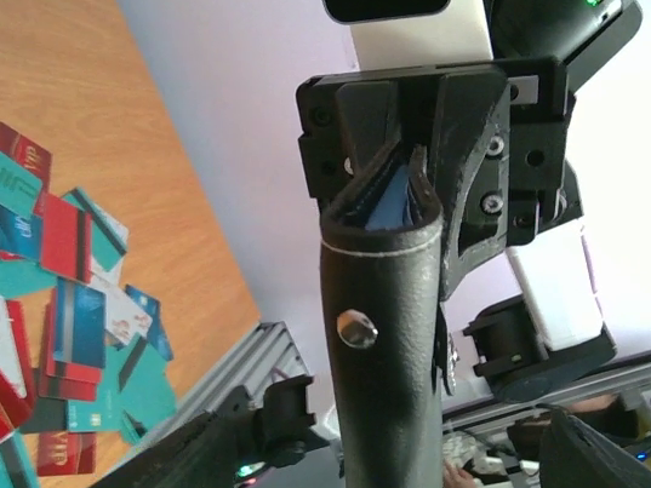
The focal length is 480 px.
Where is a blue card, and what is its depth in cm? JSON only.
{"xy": [20, 486], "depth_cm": 35.4}
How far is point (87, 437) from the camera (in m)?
0.419
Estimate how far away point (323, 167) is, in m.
0.193
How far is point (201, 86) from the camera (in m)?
0.751
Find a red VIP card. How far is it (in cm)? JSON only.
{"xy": [66, 454], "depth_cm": 39.6}
